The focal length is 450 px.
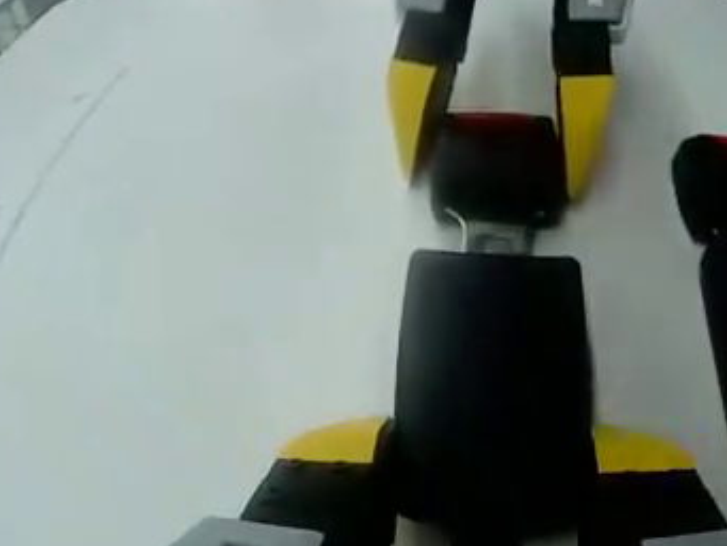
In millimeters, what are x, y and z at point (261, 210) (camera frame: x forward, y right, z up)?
(201, -47, 27)

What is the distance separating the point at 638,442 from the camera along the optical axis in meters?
0.085

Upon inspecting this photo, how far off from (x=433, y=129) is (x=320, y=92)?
0.308 feet

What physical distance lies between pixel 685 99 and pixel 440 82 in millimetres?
155

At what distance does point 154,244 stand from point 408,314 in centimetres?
14.2

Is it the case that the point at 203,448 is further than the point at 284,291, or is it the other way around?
the point at 284,291

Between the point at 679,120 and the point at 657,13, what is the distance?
15.5 centimetres

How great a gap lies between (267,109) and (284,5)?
0.166 meters

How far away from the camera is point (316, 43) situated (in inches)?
11.24

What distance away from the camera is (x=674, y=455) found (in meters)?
0.076

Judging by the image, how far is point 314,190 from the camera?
20.2 centimetres

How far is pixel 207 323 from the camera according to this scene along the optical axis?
0.567 ft

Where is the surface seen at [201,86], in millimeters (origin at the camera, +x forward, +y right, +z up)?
(281, -118, 121)

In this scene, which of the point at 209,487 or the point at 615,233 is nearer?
the point at 209,487

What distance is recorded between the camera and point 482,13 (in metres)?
0.279

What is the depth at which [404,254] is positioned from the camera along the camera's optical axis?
173 millimetres

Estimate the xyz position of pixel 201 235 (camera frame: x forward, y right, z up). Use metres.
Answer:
(0.199, -0.075, 0.015)

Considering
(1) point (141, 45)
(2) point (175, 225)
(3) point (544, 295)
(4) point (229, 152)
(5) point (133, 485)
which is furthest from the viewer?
(1) point (141, 45)

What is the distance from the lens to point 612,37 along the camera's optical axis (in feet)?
0.458

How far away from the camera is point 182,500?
135 millimetres

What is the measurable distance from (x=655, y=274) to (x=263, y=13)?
35.7 cm

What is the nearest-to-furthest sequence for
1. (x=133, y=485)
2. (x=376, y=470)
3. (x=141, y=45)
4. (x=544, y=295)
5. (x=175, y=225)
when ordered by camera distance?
(x=376, y=470), (x=544, y=295), (x=133, y=485), (x=175, y=225), (x=141, y=45)

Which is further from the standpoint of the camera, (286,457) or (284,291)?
(284,291)
